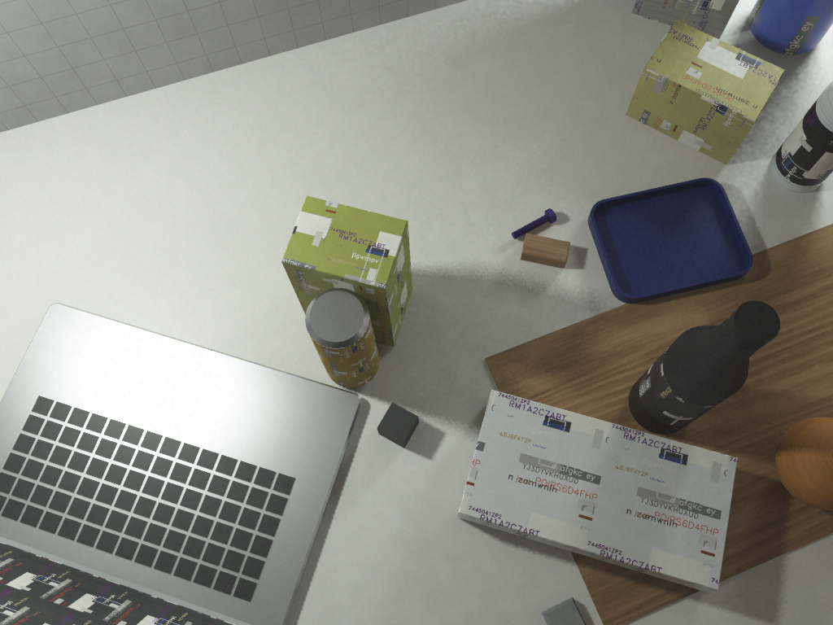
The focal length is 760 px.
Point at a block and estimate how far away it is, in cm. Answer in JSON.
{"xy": [398, 425], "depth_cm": 69.5}
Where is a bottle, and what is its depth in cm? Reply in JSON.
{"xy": [701, 369], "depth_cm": 56.7}
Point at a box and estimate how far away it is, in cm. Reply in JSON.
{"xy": [703, 91], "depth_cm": 75.3}
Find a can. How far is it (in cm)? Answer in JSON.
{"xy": [343, 337], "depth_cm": 61.4}
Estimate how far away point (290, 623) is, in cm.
66.4
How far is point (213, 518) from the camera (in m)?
0.684
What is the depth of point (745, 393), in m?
0.725
